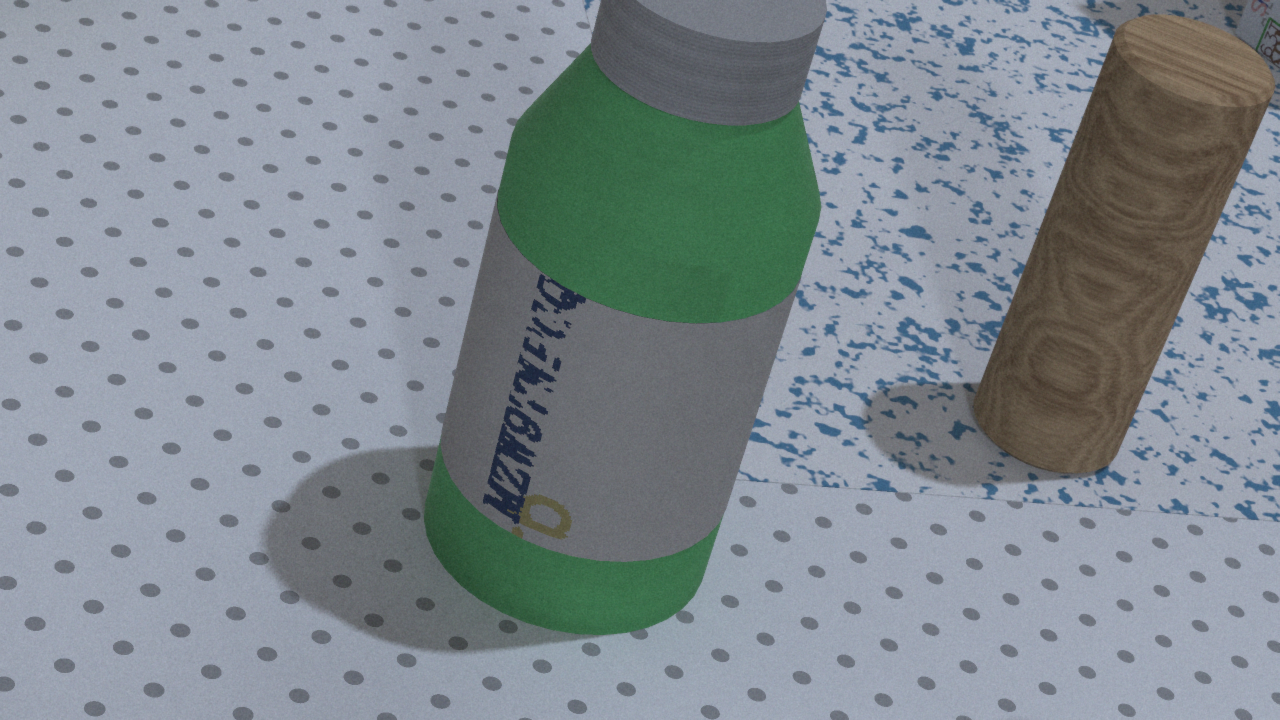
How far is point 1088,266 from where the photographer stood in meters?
0.427

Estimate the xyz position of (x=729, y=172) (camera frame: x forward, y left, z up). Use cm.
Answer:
(35.0, -1.2, 2.5)

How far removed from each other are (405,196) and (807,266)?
0.250ft

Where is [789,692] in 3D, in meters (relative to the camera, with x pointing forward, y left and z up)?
(0.391, -0.023, -0.050)

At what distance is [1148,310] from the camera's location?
0.430 metres

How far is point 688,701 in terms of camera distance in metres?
0.384

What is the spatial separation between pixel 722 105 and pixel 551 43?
191 mm

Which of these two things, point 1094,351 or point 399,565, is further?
point 1094,351

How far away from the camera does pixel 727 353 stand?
14.32 inches

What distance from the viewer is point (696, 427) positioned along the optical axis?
14.59 inches

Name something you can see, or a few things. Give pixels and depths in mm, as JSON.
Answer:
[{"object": "cylinder", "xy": [1121, 240], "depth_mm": 422}]

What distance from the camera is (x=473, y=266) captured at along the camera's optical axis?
46.1cm

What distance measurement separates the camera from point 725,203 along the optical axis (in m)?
0.350

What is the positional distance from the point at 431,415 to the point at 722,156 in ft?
0.313

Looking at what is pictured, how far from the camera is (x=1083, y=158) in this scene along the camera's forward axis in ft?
1.387

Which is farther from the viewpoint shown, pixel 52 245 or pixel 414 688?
pixel 52 245

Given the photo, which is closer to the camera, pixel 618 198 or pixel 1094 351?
pixel 618 198

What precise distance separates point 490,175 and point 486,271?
0.380 ft
